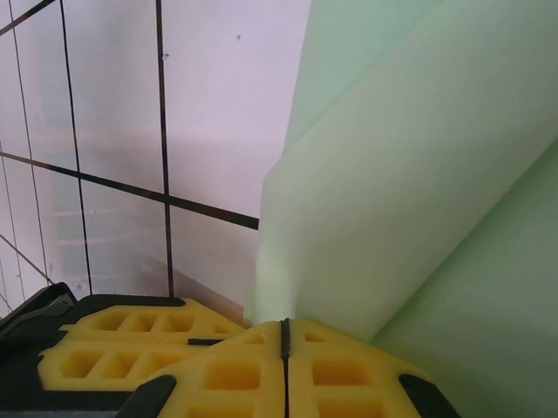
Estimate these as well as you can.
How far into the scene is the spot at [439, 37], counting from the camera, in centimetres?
The camera is 6.8cm from the spot at [439, 37].
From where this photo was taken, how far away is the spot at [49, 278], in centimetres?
Roughly 29.3cm from the viewpoint.
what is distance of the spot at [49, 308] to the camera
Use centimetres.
Somewhere near 12.3cm.
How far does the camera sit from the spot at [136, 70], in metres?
Approximately 0.147m.
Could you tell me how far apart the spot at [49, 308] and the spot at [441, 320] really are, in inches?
Roughly 5.1in.
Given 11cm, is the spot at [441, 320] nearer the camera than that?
yes
